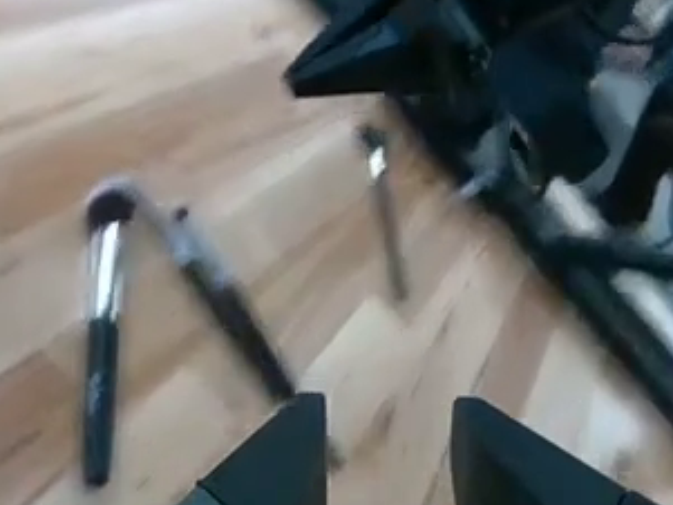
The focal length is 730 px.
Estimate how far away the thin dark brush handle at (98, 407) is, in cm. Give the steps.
True size ≈ 6.8 cm
Endpoints: (95, 486), (103, 318)
Size in the image = √((103 - 95)² + (486 - 318)²) = 168 px
Distance from the camera = focal length × true size / size in the image = 730 × 6.8 / 168 = 29.5 cm
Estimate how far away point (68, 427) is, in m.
0.275
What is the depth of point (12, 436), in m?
0.260
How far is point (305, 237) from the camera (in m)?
0.425
